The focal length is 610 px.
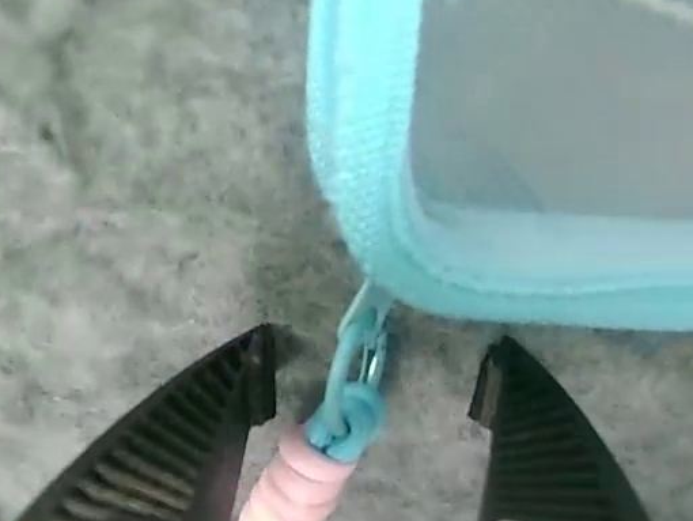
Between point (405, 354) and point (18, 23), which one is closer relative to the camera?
point (18, 23)

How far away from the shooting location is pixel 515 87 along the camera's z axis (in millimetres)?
109

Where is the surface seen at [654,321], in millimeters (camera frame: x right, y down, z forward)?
(59, 12, 120)

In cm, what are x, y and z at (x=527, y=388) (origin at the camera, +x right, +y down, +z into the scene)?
(3.3, 2.3, 11.2)

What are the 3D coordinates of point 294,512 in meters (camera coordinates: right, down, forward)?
(-0.010, 0.050, 0.123)

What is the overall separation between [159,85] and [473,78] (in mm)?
56

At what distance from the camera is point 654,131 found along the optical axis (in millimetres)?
112

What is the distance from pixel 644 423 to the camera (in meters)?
0.131

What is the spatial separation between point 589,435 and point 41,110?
0.357 feet

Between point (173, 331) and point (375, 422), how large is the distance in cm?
4.5

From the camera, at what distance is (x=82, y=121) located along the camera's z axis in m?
0.109

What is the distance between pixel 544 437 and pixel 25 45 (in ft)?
0.360

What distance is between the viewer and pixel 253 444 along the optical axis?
13.2 cm

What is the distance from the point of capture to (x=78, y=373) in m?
0.126

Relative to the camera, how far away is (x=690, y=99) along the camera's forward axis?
0.111 m

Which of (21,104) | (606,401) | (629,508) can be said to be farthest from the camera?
(606,401)

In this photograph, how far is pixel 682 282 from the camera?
0.384 feet

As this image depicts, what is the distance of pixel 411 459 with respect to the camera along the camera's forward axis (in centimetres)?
13.4

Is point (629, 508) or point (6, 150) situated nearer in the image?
point (629, 508)

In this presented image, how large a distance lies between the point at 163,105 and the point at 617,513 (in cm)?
9.6

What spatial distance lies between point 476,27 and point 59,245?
3.42 inches

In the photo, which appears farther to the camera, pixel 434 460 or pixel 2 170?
pixel 434 460

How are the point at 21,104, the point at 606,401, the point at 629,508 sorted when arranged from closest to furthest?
the point at 629,508, the point at 21,104, the point at 606,401
